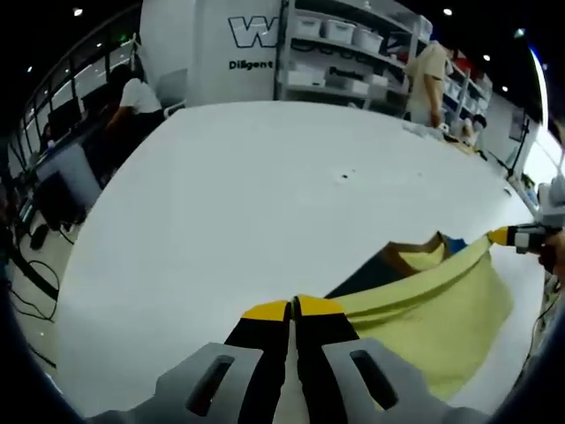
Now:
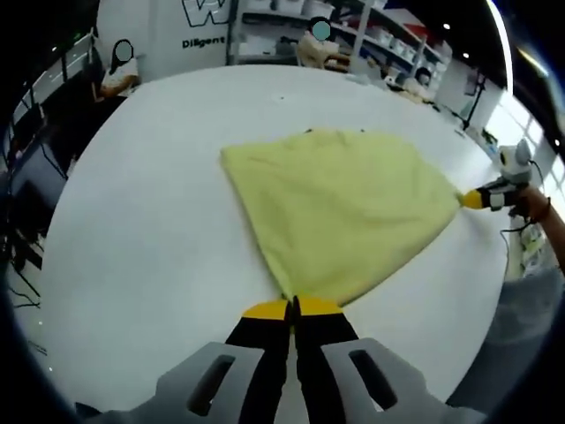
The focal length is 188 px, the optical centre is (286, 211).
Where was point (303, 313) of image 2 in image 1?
on the gripper
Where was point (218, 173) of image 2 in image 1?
hidden
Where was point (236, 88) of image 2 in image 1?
[283, 146]
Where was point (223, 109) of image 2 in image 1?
[264, 193]
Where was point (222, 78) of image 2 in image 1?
[267, 121]
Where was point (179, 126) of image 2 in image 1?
[201, 221]
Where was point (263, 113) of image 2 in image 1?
[319, 213]
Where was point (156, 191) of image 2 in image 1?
[171, 348]
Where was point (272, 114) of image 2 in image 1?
[331, 216]
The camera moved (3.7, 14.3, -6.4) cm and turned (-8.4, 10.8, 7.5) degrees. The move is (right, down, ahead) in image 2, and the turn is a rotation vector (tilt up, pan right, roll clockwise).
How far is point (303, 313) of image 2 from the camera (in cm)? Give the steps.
Same point in image 1: it moves with the camera, so can't triangulate
Depth by eye ≈ 8.6 cm
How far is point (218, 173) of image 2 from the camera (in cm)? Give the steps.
Same point in image 1: hidden, so can't triangulate
Depth by eye ≈ 19.8 cm
